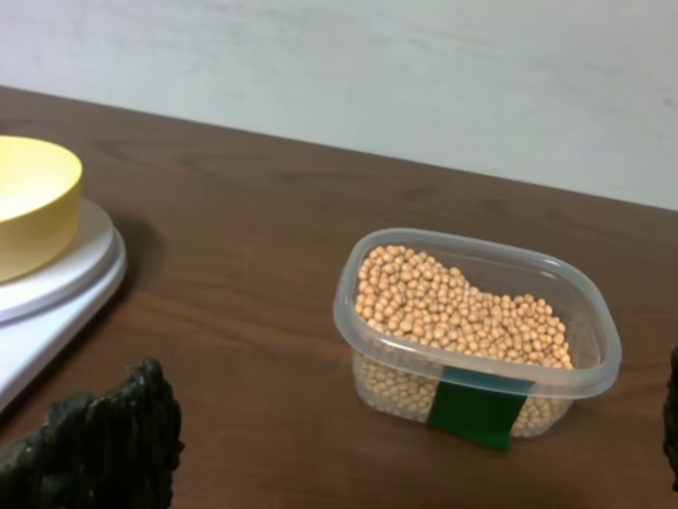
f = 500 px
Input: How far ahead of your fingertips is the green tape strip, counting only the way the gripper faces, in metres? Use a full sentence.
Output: The axial distance from the jaws to the green tape strip is 0.131 m.
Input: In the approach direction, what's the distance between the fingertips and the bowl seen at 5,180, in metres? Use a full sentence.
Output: In the pointing direction, the distance still to close between the jaws and the bowl seen at 5,180 is 0.232 m.
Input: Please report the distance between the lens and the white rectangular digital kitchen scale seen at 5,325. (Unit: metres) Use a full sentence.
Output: Looking through the camera, the white rectangular digital kitchen scale is about 0.268 m away.
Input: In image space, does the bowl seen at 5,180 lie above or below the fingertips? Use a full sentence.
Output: In the 2D image, the bowl seen at 5,180 is above the fingertips.
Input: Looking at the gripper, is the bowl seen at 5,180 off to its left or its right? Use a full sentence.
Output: From the hand's current position, the bowl seen at 5,180 is to the left.
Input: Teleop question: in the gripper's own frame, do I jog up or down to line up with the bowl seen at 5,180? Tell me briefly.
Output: Go down.
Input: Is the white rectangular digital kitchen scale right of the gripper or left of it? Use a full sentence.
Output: To grasp the white rectangular digital kitchen scale, the jaws have to slide left.
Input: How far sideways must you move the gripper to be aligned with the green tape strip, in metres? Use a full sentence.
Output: The left/right displacement of the green tape strip relative to the tool tip is 0.033 m to the right.
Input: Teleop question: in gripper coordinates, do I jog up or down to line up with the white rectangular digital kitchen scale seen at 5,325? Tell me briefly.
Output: The gripper should go down.
